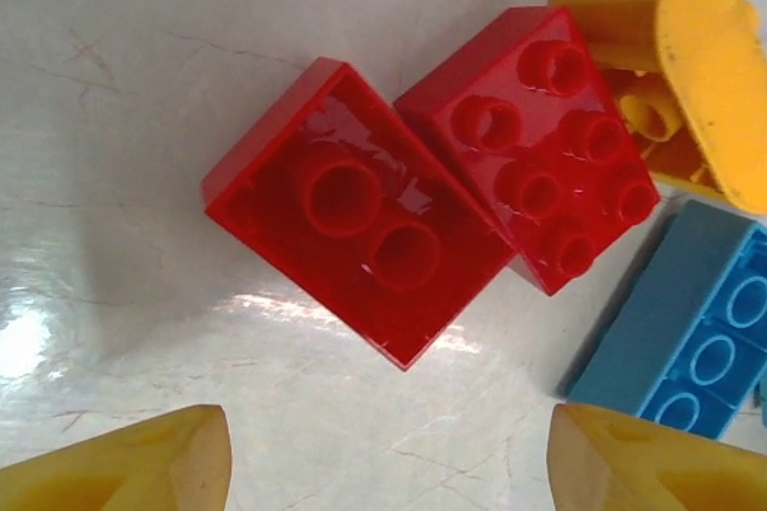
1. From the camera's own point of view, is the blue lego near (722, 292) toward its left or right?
right
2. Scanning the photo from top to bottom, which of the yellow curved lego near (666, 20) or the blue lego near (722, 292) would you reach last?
the blue lego
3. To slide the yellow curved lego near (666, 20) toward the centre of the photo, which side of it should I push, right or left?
right
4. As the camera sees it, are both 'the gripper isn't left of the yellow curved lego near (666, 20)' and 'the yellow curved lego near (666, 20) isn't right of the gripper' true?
no
